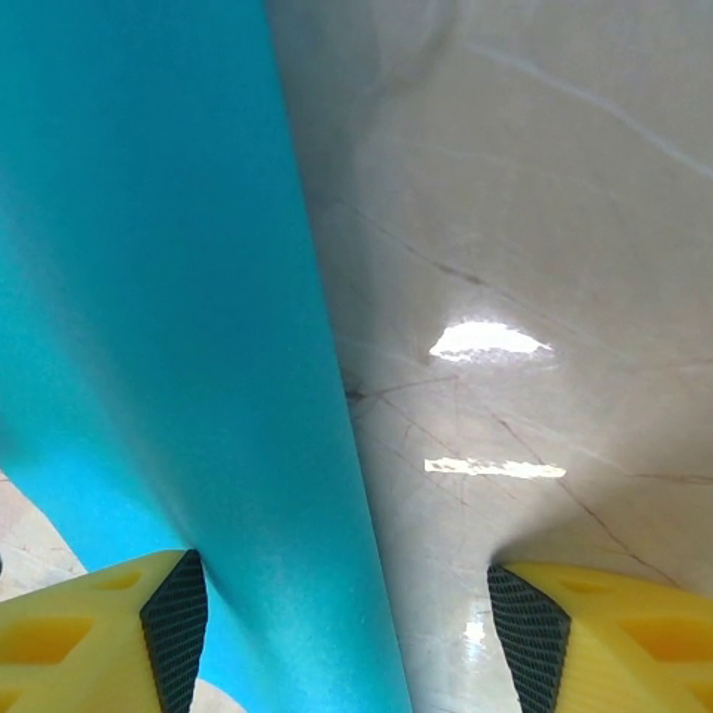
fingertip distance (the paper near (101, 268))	0.06 meters
